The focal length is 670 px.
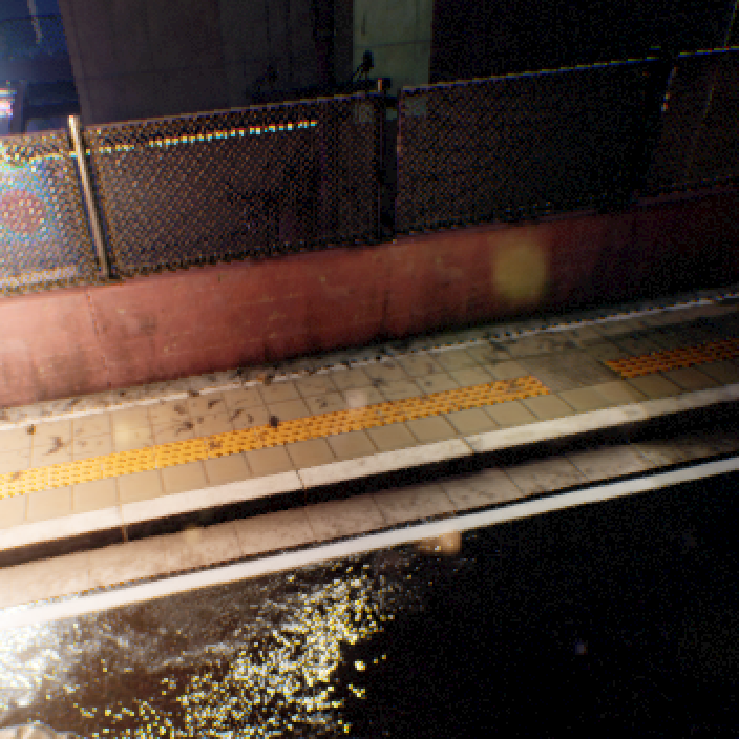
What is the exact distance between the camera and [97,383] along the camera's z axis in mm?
6063

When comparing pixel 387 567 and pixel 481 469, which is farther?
pixel 481 469

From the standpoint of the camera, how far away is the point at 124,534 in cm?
458

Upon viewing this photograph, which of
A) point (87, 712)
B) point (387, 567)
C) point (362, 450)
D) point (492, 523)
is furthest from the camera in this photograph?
point (362, 450)

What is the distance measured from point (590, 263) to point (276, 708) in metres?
5.60

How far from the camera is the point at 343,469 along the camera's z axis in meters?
5.18

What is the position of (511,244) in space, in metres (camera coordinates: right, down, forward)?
(1.30, -1.13, 7.04)

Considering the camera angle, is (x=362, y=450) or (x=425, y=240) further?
(x=425, y=240)

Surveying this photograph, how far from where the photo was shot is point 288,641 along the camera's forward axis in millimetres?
3935

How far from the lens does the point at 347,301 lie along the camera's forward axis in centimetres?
666

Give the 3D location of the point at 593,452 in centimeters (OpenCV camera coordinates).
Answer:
(178, 72, 578)

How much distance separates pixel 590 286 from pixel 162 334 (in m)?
4.42

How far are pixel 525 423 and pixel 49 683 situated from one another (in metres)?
4.12

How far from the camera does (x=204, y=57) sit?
15508 mm

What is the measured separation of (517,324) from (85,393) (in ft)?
14.5

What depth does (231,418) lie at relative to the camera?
19.1 ft

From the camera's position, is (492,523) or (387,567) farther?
(492,523)

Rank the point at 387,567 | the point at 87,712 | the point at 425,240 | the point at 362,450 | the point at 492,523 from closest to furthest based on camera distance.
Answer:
the point at 87,712 < the point at 387,567 < the point at 492,523 < the point at 362,450 < the point at 425,240

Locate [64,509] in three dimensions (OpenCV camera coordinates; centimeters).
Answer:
(-229, 104, 466)

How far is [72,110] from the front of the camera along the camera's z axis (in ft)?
53.1

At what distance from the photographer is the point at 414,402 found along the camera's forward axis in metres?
6.08

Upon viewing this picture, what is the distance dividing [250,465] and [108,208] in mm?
2385

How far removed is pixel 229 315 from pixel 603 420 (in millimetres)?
3340
